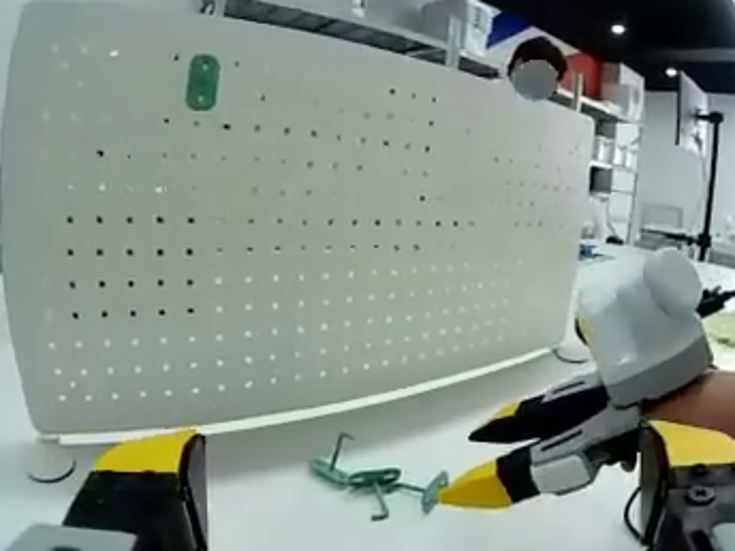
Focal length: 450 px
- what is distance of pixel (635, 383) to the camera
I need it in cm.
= 20.3
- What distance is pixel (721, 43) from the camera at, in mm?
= 3428
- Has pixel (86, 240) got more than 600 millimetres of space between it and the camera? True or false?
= False.
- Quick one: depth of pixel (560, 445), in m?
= 0.229
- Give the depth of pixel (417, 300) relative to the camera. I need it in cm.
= 49.6
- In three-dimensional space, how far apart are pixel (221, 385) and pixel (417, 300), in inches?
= 9.0
